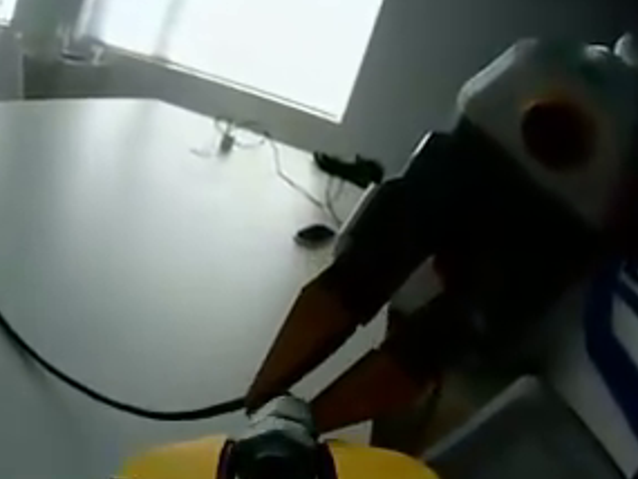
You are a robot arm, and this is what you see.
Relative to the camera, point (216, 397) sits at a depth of 42 centimeters.
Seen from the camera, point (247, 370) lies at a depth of 48 centimeters.
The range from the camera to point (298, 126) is 237 centimeters.
